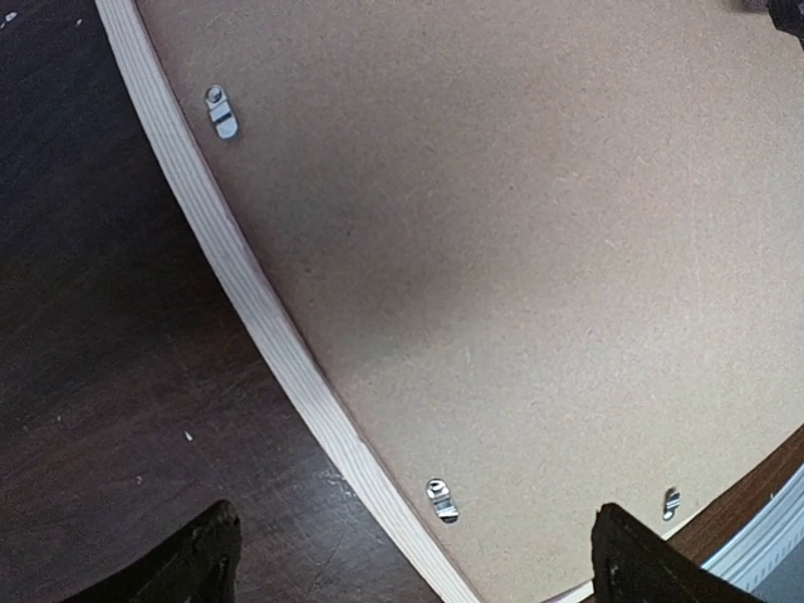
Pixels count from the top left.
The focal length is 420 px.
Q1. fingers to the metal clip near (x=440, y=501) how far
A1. Estimated at 3.2 inches.

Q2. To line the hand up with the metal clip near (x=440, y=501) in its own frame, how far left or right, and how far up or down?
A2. You'd move 0.4 inches right and 2.2 inches down.

